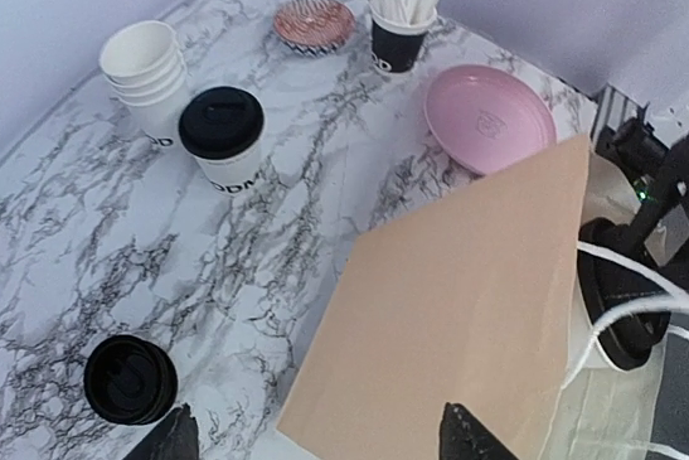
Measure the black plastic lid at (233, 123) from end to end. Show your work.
True size ≈ 8.6 cm
Endpoints: (179, 123), (263, 123)
Size in the image = 263 - 179 = 84 px
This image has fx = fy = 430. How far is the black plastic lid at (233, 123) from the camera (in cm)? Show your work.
Distance = focal length * true size / size in the image = 430 * 8.6 / 84 = 44.0 cm
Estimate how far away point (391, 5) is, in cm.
47.8
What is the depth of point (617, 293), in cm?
18.2
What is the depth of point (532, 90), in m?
0.558
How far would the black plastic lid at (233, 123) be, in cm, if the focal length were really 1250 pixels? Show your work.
Distance = focal length * true size / size in the image = 1250 * 8.6 / 84 = 128.0 cm
